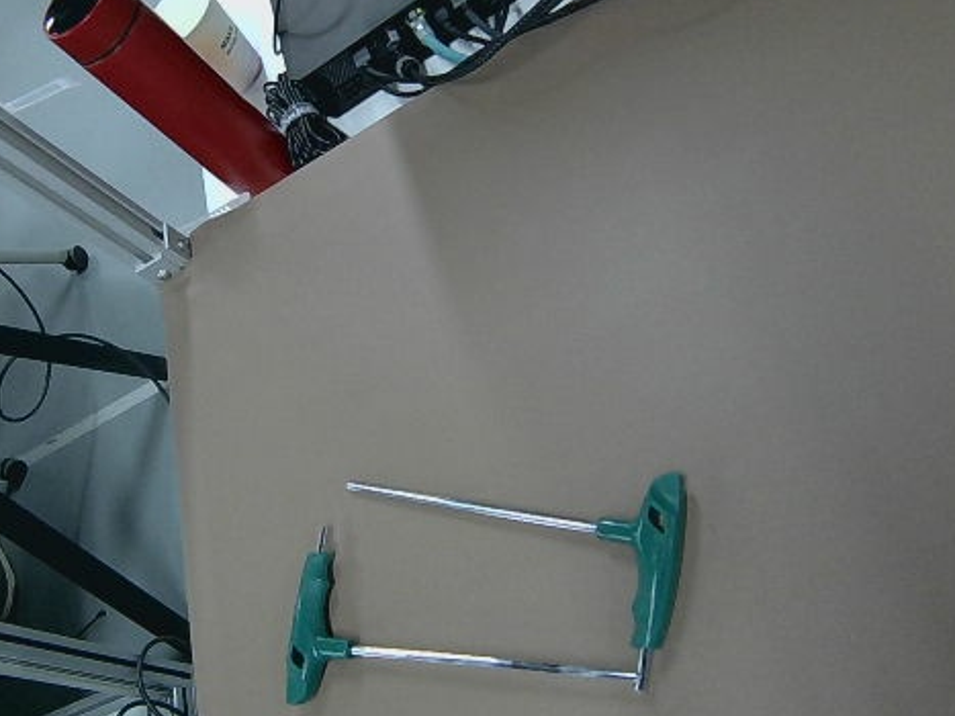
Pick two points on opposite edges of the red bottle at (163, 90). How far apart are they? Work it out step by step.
True size ~ 6.2 cm
Opposite edges: (141, 115), (197, 55)
Size in the image = sqrt((197 - 141)**2 + (115 - 55)**2) = 82 px
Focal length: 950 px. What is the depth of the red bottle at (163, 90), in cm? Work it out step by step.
Distance from the camera = focal length * true size / size in the image = 950 * 6.2 / 82 = 71.8 cm
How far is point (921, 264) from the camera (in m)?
0.440
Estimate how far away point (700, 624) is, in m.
0.428
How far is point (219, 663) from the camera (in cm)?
55.9
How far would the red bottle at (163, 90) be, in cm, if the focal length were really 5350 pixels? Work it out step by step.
Distance from the camera = focal length * true size / size in the image = 5350 * 6.2 / 82 = 404.5 cm
